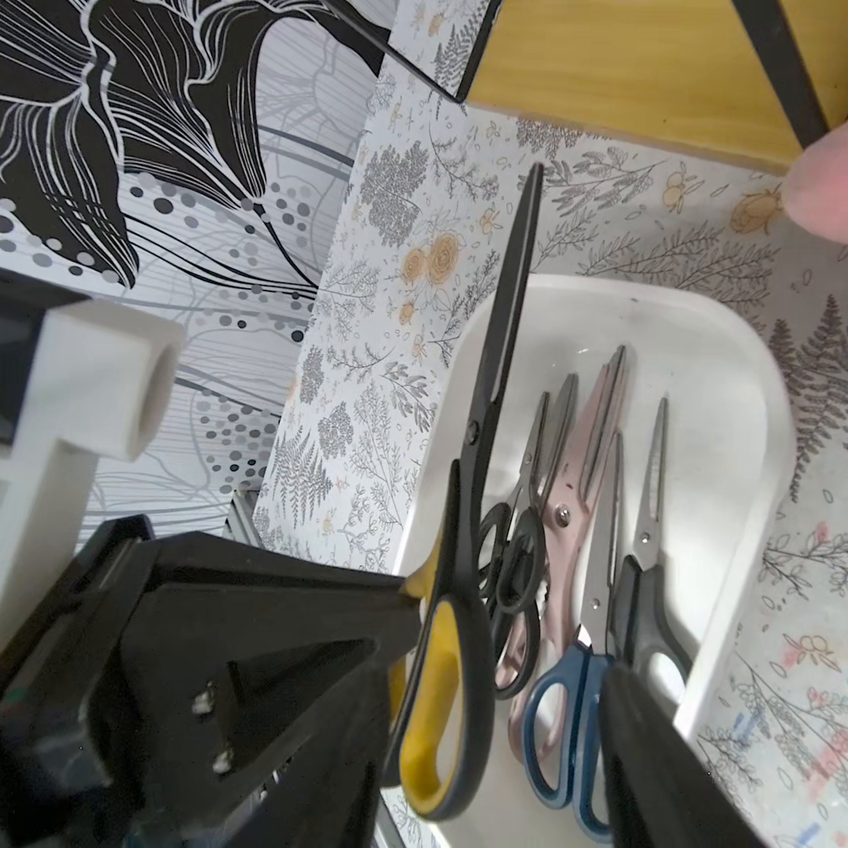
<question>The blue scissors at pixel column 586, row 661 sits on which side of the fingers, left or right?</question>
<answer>Right</answer>
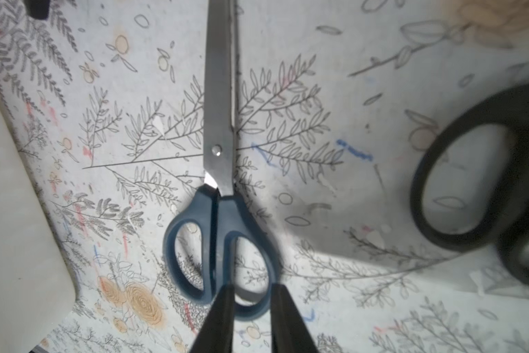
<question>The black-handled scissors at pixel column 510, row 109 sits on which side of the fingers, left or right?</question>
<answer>Right</answer>
